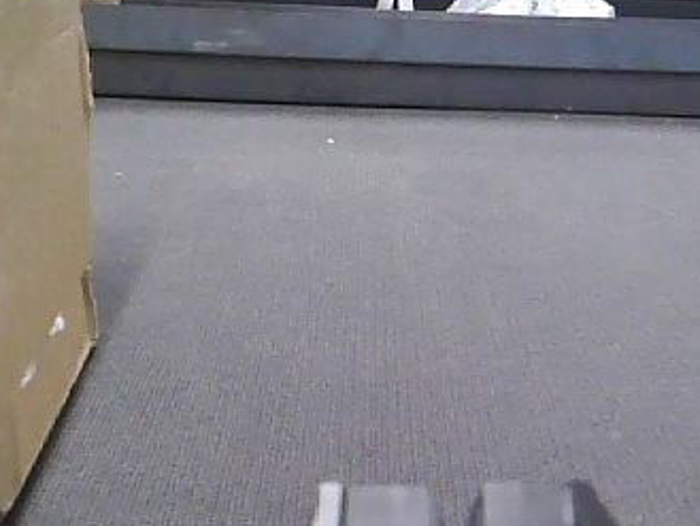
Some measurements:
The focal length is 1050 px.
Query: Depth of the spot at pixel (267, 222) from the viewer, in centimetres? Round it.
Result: 66 centimetres
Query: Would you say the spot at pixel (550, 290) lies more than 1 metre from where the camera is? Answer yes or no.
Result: no
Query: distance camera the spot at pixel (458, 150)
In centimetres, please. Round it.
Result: 81 centimetres
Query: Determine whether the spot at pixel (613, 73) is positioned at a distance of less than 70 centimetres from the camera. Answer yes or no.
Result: no
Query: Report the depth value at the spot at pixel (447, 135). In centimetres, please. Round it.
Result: 84 centimetres
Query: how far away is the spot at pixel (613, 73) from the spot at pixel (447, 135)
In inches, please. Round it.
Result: 7 inches
